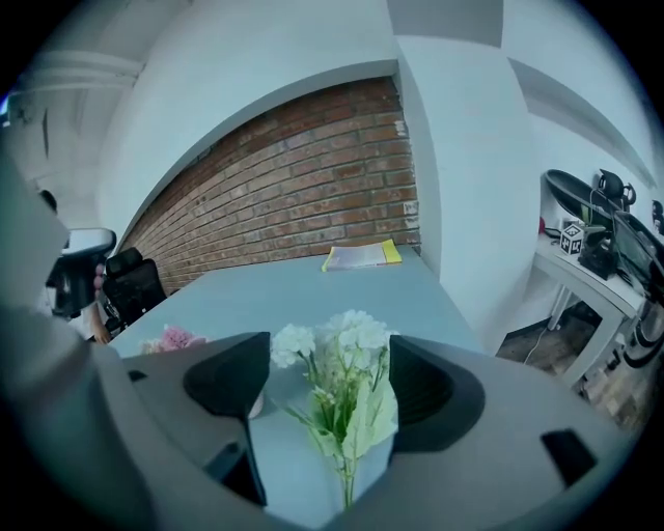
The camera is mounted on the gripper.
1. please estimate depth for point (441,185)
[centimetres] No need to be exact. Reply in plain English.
Point (441,185) has a depth from the camera of 35 cm.
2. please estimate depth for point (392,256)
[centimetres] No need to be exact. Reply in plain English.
Point (392,256) has a depth from the camera of 50 cm.
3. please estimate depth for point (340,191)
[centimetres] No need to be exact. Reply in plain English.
Point (340,191) has a depth from the camera of 59 cm.
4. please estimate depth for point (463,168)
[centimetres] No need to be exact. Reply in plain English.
Point (463,168) has a depth from the camera of 31 cm.
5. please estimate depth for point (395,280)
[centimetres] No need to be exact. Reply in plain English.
Point (395,280) has a depth from the camera of 39 cm.
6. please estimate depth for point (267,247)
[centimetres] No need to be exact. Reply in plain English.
Point (267,247) has a depth from the camera of 76 cm.
